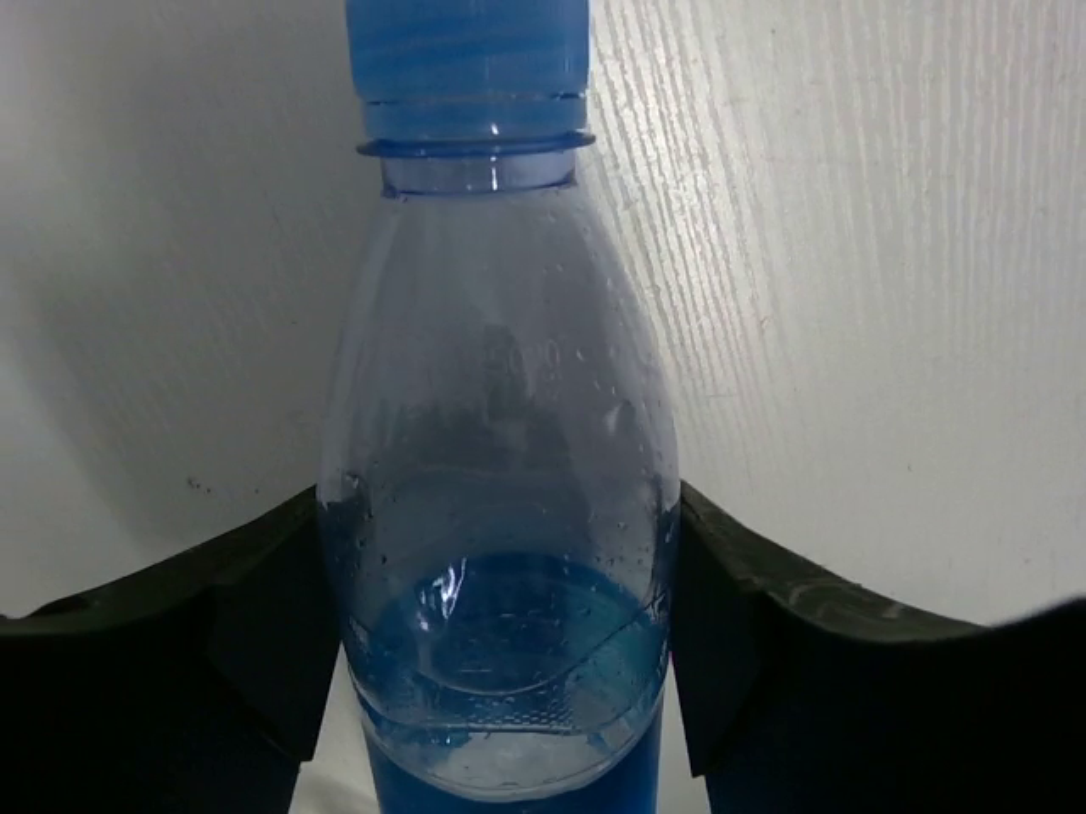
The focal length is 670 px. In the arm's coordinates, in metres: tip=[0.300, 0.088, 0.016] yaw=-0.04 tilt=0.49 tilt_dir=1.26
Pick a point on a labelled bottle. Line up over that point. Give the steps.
Labelled bottle: at (499, 482)
Where the gripper would land: (506, 488)
Gap right in the picture ≈ -0.004 m
Gap up in the picture ≈ 0.015 m
Picture right, in the arm's axes = (cos(yaw), sin(yaw)) = (cos(-0.04), sin(-0.04)) = (0.999, -0.040)
Picture up, in the arm's axes = (-sin(yaw), cos(yaw)) = (0.040, 0.999)
Move = gap right · picture right + gap up · picture up = -0.004 · (0.999, -0.040) + 0.015 · (0.040, 0.999) = (-0.003, 0.015) m
Goal = tip + move = (0.300, 0.088) + (-0.003, 0.015) = (0.297, 0.103) m
Distance to move = √((-0.003)² + 0.015²) = 0.015 m
Lined up before moving (within 0.02 m)? 0.015 < 0.02, so yes
